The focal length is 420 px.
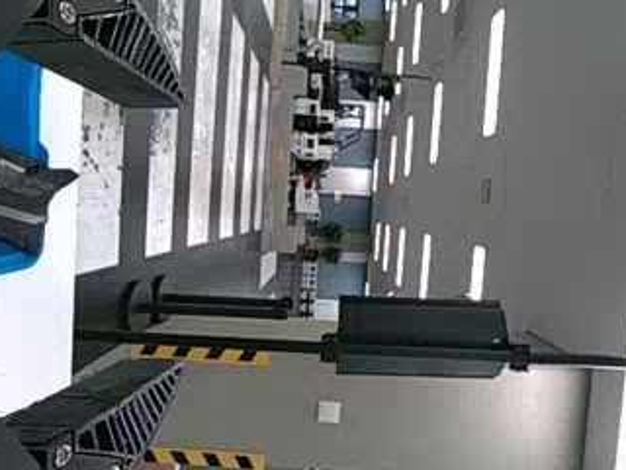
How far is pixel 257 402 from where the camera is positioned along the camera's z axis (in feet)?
7.730

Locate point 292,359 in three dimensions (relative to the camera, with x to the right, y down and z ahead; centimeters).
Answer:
(-10.8, 68.4, 234.4)

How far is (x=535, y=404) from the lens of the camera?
231.5cm

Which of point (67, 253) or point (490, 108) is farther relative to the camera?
point (490, 108)

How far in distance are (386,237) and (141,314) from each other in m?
8.234

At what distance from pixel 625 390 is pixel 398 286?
250.02 inches

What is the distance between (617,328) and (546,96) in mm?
1777

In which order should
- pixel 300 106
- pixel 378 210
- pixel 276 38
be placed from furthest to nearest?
pixel 378 210 > pixel 300 106 > pixel 276 38

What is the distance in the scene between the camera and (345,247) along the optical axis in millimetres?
12530

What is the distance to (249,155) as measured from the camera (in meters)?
5.266

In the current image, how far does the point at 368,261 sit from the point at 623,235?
33.701ft

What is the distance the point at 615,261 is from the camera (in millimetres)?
2197

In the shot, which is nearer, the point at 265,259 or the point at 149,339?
the point at 149,339

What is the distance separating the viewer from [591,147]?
2.464 m

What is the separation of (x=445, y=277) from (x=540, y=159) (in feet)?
8.405

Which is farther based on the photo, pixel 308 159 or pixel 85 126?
pixel 308 159

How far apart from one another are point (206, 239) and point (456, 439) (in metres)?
2.470

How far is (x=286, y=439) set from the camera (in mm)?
2358

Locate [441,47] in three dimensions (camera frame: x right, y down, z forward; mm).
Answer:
(1954, -2848, 6280)

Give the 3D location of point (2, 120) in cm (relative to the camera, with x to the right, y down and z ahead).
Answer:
(-29.2, -10.8, 41.8)

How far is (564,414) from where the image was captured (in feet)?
7.594

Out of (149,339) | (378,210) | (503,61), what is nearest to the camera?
(149,339)

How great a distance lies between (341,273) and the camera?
1259.2cm
